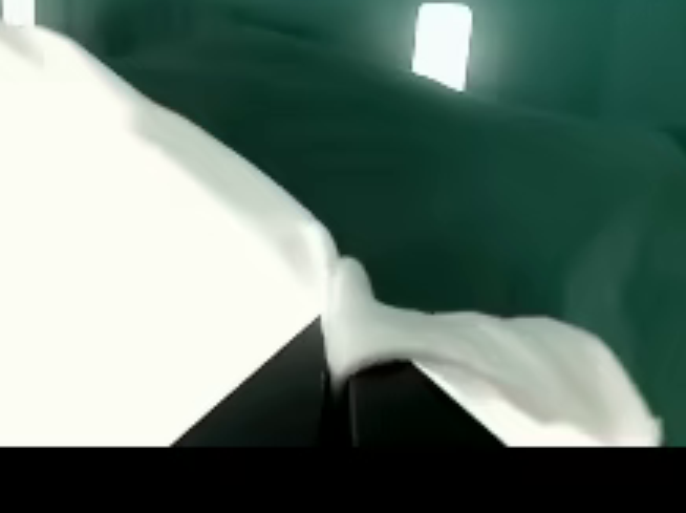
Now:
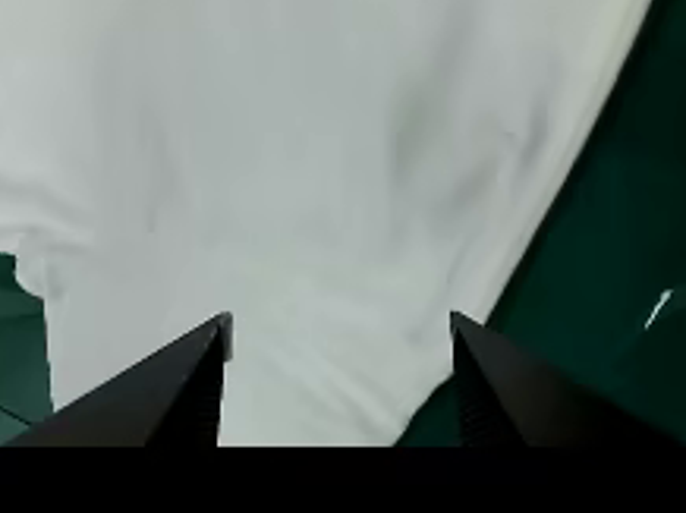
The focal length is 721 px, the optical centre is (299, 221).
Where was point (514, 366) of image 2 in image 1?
on the gripper
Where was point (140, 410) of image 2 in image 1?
on the gripper
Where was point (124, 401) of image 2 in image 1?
on the gripper
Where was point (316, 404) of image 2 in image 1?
out of view
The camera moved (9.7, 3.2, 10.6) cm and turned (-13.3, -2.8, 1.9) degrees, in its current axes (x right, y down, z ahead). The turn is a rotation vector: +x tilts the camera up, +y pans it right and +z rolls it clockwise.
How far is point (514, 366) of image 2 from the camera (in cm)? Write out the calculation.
Match in image 1: it moves with the camera, so can't triangulate
Depth by eye ≈ 13.5 cm
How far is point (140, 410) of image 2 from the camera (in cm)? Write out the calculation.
Match in image 1: it moves with the camera, so can't triangulate
Depth by eye ≈ 11.6 cm
